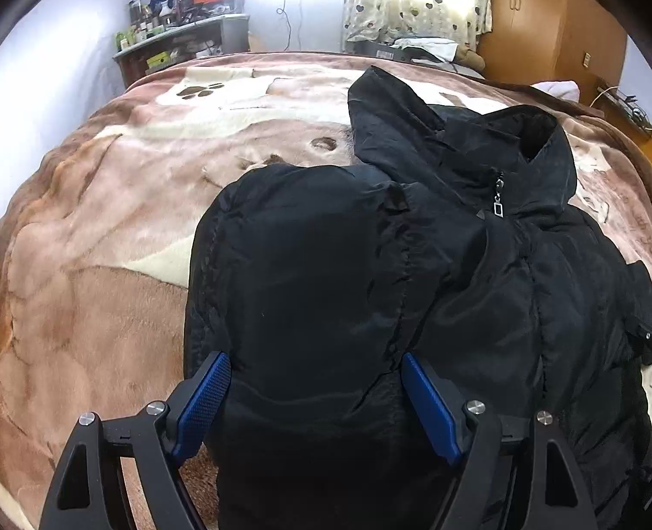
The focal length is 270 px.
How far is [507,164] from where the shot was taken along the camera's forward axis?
217 millimetres

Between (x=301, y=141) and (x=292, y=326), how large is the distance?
268 mm

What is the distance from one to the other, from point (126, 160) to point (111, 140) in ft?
0.333

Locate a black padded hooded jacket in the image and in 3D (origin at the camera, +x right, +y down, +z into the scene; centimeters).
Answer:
(471, 281), at (7.1, 0.7, 11.7)

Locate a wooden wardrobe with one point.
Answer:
(549,31)

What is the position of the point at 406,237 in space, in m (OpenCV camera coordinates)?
(0.036, -0.013, 0.116)

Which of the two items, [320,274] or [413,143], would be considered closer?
[320,274]

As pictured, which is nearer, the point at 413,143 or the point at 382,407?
the point at 382,407

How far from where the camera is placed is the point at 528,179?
209mm

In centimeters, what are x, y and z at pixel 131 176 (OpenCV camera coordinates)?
(-24.1, -11.5, 25.5)

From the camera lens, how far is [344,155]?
29.3cm

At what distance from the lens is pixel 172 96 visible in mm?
429

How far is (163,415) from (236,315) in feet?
0.188

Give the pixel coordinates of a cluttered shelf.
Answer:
(178, 36)

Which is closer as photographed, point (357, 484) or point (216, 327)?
point (357, 484)

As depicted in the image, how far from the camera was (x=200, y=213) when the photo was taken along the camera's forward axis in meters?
0.218

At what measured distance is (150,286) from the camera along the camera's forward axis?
0.165 meters

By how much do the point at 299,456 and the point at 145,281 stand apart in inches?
6.33

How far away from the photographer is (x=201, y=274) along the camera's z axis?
4.96 inches

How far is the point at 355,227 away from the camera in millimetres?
115
